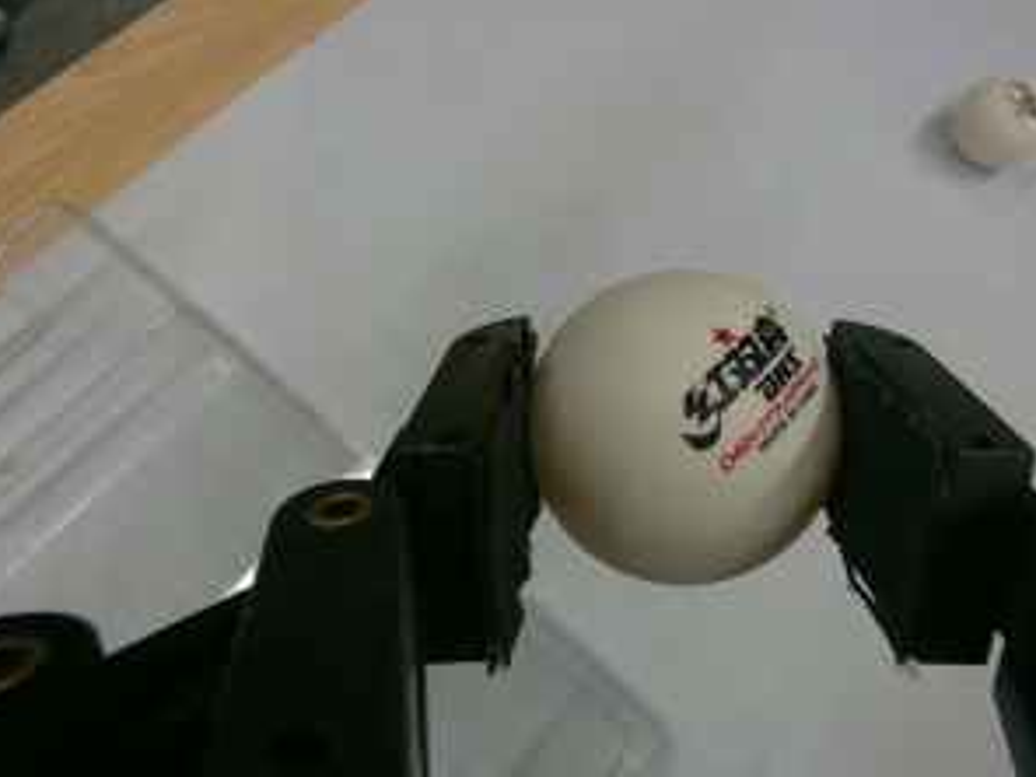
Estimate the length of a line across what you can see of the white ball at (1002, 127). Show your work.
Actual size ≈ 3.7 cm
Edges: (1002, 78), (1002, 166)
Size in pixels = 166 − 78 = 88 px
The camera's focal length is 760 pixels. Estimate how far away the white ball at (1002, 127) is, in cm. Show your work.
Depth = focal length × actual size / size in pixels = 760 × 3.7 / 88 = 32.0 cm
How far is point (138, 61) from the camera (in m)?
0.383
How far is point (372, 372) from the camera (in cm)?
30.5
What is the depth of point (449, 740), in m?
0.257
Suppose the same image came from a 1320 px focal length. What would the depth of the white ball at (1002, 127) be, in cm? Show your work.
Depth = focal length × actual size / size in pixels = 1320 × 3.7 / 88 = 55.5 cm
